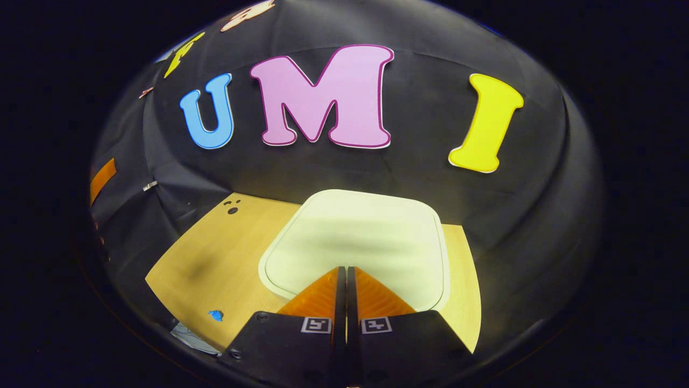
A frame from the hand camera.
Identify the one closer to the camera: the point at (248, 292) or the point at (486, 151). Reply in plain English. The point at (486, 151) is nearer the lens.
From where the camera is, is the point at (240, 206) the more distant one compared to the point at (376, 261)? yes
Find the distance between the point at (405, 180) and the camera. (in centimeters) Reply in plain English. Roughly 45.8 cm from the viewpoint.
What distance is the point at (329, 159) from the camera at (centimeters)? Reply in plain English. Depth: 46.2 cm.
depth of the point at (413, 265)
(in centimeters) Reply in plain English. 16.6 cm.
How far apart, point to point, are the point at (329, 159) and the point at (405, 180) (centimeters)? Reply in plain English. That's roughly 22.0 cm.
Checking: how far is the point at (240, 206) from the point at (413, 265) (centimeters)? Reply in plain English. I'd say 80.7 cm.
